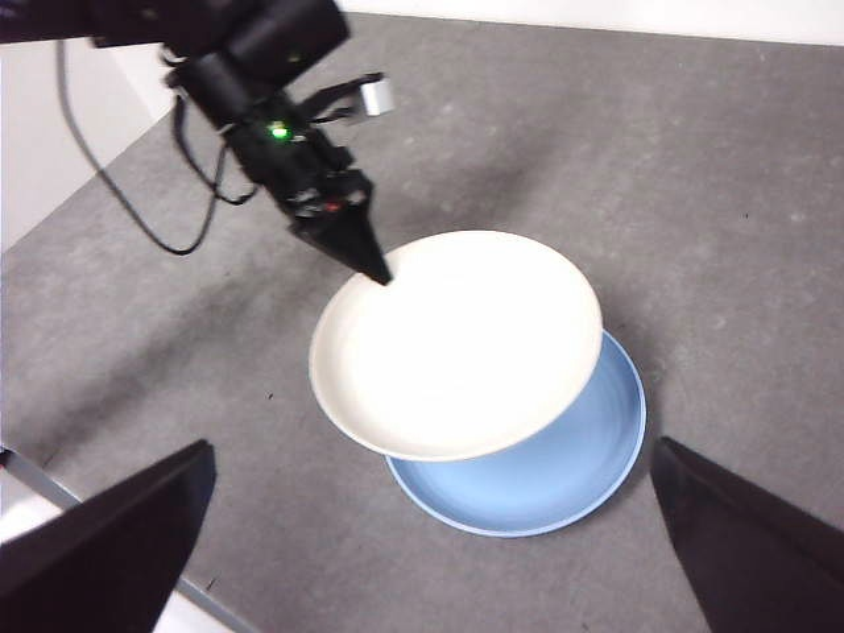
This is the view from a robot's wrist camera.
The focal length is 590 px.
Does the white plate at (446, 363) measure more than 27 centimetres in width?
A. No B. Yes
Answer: A
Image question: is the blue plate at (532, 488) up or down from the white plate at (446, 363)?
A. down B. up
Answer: A
